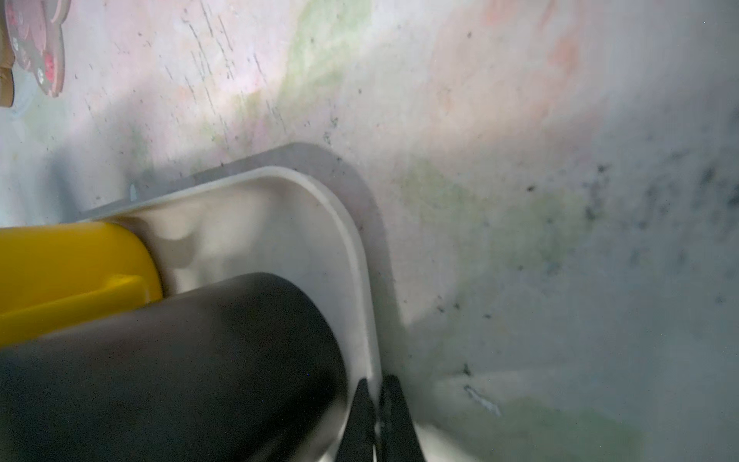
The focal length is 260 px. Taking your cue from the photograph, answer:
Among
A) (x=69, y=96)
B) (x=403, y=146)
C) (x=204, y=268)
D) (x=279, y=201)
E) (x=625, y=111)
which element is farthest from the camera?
(x=69, y=96)

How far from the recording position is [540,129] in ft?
0.217

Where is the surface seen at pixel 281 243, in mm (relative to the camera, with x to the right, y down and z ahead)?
(-38, 2, 108)

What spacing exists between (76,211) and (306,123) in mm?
281

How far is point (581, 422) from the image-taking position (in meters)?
0.070

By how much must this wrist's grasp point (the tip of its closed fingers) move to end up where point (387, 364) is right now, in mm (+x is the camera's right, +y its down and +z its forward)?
(5, -7, 2)

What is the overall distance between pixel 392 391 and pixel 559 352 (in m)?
0.050

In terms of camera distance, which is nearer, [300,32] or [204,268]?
[300,32]

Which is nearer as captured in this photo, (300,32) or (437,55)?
(437,55)

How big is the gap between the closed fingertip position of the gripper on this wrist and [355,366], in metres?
0.010

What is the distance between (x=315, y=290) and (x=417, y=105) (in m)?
0.072

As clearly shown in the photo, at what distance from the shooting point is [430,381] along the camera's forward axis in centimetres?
9.0

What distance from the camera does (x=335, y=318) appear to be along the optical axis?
0.101m

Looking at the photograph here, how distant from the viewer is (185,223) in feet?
0.457

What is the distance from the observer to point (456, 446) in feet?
0.290

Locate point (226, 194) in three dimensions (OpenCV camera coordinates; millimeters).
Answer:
(-66, -19, 118)

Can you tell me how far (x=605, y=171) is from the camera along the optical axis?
0.061m

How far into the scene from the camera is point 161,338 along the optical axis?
0.076 metres

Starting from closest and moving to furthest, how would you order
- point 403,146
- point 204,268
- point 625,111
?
point 625,111, point 403,146, point 204,268

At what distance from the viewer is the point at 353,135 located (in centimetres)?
9.1

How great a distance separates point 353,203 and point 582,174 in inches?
2.59

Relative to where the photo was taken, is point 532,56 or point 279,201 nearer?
point 532,56

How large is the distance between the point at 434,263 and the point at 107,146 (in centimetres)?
24.7

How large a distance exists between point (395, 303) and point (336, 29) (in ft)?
0.297

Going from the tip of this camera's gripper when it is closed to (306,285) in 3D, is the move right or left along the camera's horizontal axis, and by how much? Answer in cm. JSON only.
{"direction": "left", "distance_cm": 2.7}

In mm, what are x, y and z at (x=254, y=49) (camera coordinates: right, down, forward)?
(-49, -73, 107)

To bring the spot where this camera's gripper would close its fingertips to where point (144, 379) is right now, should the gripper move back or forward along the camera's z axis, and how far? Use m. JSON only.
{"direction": "back", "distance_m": 0.027}
